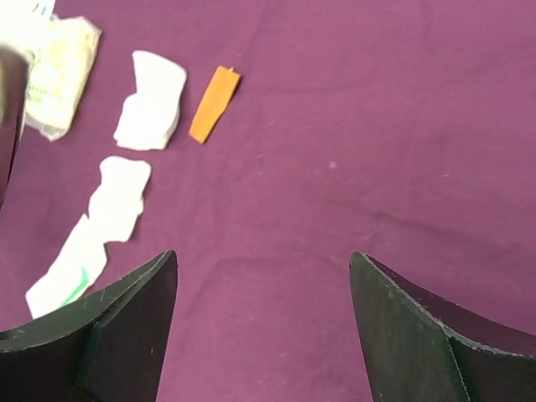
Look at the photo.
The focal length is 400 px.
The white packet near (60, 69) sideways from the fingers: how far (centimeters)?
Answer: 19.9 to the left
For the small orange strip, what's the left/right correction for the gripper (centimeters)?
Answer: 3.1 to the left
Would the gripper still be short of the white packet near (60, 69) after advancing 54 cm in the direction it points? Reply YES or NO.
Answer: NO
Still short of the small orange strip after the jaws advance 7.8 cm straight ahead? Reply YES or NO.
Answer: YES
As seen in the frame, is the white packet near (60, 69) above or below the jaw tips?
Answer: above
